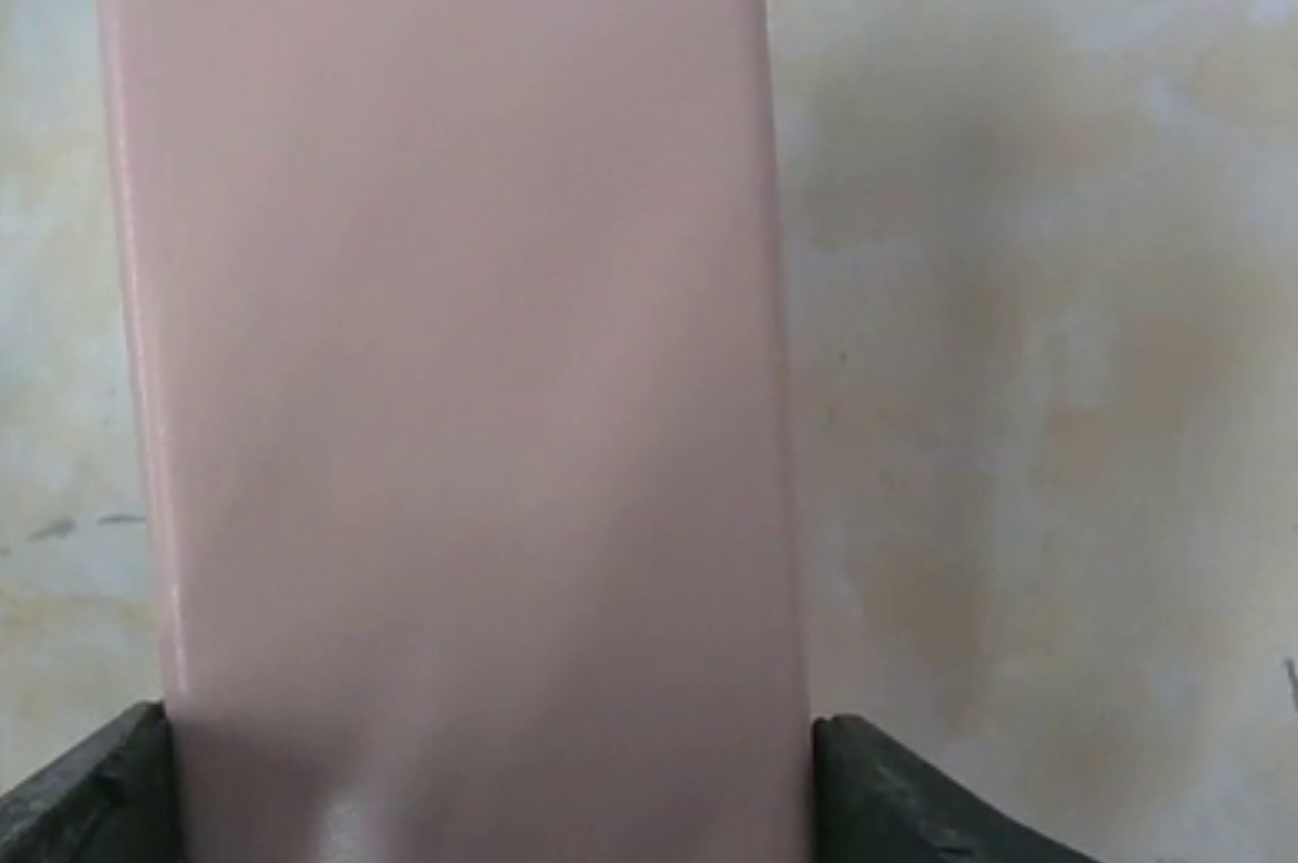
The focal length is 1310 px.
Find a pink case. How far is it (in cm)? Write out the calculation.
Pixel: (446, 101)
Edge pixels: (164, 606), (793, 560)
Span in pixels = sqrt((793 - 164)^2 + (606 - 560)^2) = 631 px
Actual span: about 6.5 cm
Depth = focal length * actual span / span in pixels = 1310 * 6.5 / 631 = 13.5 cm
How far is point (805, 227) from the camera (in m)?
0.209
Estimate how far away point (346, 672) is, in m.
0.133
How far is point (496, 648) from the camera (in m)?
0.132
